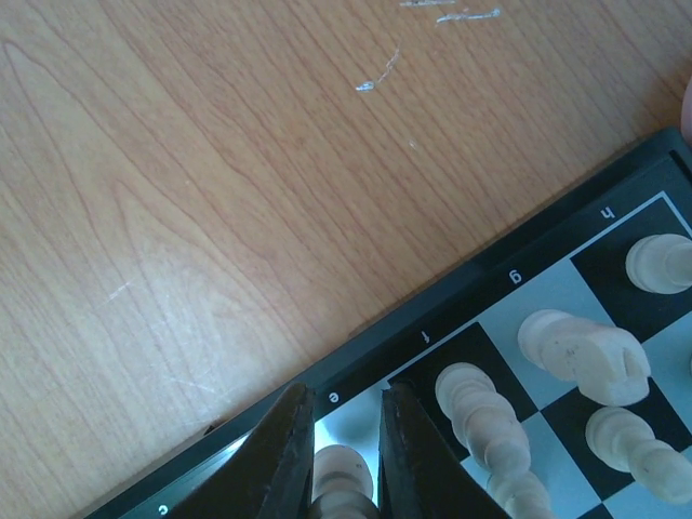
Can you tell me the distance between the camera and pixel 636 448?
0.103m

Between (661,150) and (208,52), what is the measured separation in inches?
5.74

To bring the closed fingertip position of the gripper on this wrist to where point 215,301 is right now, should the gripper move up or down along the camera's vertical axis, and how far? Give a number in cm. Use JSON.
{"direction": "up", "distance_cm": 1.9}

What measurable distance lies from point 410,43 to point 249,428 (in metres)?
0.134

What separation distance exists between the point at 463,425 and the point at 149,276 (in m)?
0.111

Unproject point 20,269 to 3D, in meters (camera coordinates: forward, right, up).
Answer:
(0.148, -0.116, -0.004)

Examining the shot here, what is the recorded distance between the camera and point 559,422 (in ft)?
0.398

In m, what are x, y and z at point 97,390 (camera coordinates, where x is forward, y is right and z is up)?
(0.147, -0.087, -0.046)

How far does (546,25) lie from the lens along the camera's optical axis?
13.8 centimetres

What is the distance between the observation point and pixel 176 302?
0.145 metres

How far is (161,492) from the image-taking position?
128mm

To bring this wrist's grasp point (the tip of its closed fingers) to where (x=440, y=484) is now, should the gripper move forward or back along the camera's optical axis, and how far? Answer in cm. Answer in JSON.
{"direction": "back", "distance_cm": 4.1}

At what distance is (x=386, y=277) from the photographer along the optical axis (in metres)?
0.141

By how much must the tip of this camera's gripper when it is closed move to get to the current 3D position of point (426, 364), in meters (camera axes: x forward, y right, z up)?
(0.028, 0.022, 0.003)

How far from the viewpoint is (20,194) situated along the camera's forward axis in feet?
0.486

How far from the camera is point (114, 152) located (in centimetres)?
14.6

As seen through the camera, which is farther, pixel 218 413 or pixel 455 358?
pixel 218 413

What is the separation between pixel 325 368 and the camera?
0.126 metres

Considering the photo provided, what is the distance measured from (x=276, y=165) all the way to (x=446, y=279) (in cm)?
6.7

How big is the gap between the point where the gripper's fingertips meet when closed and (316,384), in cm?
3.2

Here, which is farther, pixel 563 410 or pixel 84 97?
pixel 84 97

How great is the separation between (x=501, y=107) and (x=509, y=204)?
0.032 metres

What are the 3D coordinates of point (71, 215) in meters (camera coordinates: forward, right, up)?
(0.147, -0.096, 0.015)

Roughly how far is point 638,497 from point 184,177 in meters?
0.171

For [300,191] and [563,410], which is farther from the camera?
[300,191]
